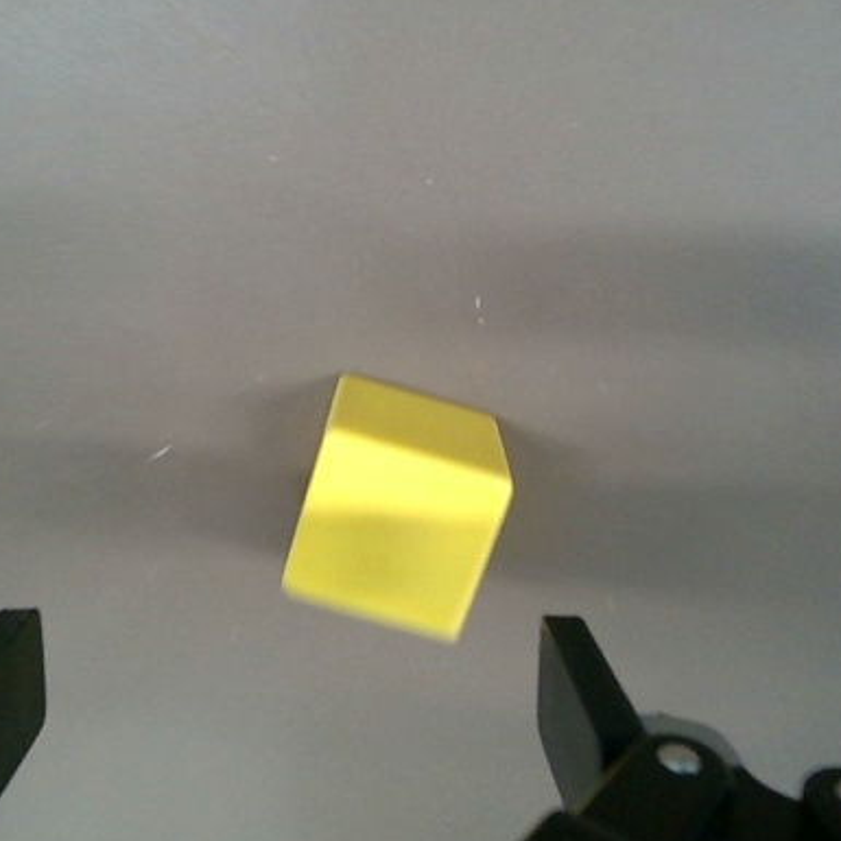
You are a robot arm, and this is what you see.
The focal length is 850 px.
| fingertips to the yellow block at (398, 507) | 61 millimeters |
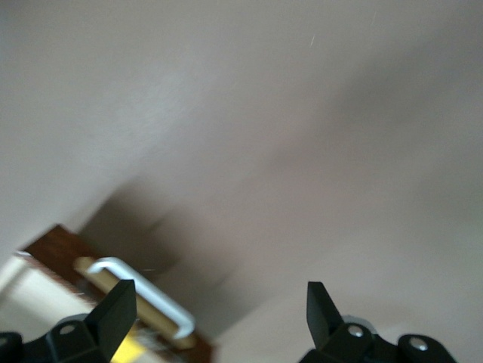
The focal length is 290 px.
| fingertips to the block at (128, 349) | 357 millimeters |
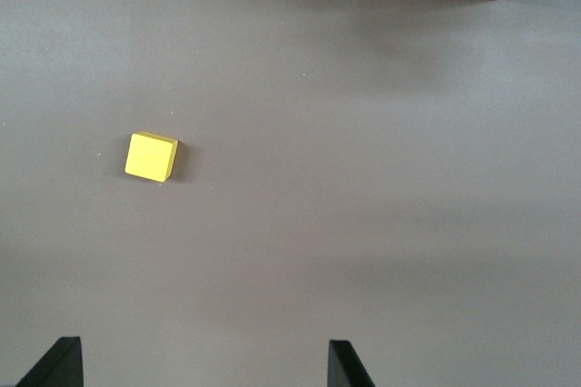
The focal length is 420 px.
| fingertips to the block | 369 millimeters |
